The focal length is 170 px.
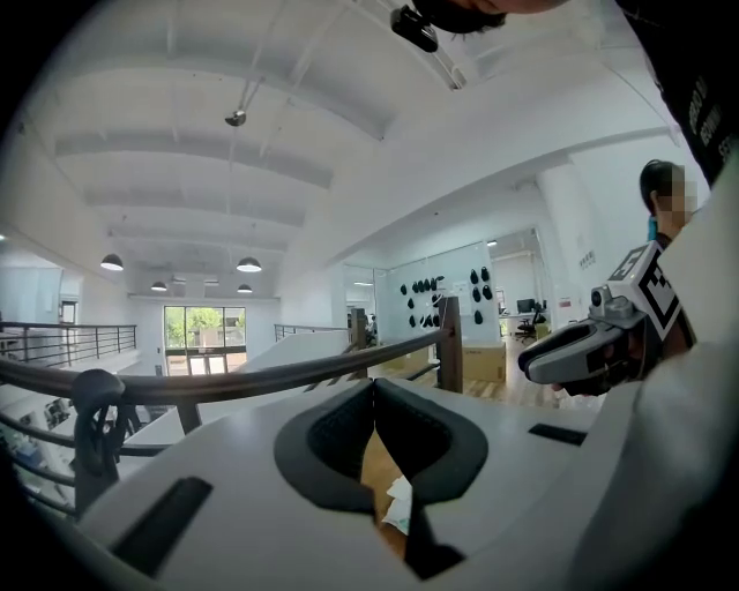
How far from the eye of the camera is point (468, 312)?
3.038 meters

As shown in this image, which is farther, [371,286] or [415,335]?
[371,286]

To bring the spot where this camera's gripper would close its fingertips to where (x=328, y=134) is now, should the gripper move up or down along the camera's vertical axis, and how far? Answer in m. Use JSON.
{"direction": "up", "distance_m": 2.425}

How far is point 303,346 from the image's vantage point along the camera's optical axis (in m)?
2.020

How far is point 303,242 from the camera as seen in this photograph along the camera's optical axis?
398.9cm

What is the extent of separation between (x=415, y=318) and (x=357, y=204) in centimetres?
270.4

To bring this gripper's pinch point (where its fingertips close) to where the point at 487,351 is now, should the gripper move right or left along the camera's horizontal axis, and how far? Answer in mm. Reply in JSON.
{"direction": "right", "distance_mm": 1777}

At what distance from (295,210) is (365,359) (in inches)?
164.84

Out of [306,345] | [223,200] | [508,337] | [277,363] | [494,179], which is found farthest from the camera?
[508,337]

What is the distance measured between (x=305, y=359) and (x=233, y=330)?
5094mm

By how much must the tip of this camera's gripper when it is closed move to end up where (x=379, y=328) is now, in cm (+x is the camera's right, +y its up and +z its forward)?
(17.1, -78.3, 410.2)

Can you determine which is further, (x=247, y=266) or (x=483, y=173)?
(x=247, y=266)

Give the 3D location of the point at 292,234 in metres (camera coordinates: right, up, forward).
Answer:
(-2.228, 1.674, 4.532)

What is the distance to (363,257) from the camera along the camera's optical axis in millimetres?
4124

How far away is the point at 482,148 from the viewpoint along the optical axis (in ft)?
3.468

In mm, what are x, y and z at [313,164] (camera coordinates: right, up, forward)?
(-1036, 2305, 2595)

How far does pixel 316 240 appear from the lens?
11.053 ft

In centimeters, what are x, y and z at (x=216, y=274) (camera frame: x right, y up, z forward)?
(-520.1, 67.5, 470.0)

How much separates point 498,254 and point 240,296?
8.822m

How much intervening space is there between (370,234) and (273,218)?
9.616ft

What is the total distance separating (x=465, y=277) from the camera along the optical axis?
310.2 cm

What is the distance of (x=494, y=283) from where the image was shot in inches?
107.16

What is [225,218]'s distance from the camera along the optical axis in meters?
3.131

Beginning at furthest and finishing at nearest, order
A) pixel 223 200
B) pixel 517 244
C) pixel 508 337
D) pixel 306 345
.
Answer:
pixel 508 337 → pixel 517 244 → pixel 223 200 → pixel 306 345

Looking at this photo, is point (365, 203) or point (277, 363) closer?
point (277, 363)

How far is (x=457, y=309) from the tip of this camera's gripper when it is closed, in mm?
1525

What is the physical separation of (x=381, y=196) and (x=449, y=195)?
0.902 metres
